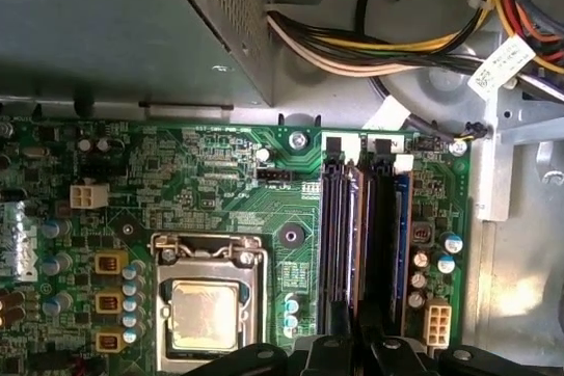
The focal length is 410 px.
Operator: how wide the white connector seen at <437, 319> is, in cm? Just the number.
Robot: 1.2
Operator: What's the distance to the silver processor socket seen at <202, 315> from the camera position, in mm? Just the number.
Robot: 187
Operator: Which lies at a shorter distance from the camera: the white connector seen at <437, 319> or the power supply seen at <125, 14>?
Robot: power supply
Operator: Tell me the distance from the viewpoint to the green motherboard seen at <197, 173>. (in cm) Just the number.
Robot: 18.6
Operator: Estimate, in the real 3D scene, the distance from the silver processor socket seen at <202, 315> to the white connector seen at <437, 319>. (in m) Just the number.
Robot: 0.106
